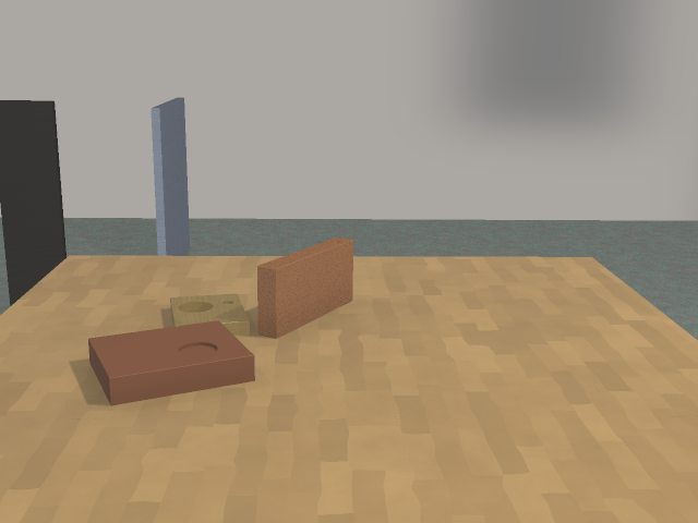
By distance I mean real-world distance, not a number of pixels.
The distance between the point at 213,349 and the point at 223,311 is 0.13 m.
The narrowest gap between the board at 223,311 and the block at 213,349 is 0.02 m.
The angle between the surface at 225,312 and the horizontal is 0°.
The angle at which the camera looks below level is 15°.
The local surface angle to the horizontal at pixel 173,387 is 90°.
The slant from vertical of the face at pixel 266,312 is 0°.
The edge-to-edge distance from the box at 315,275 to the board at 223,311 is 0.01 m.
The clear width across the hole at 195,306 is 0.04 m.
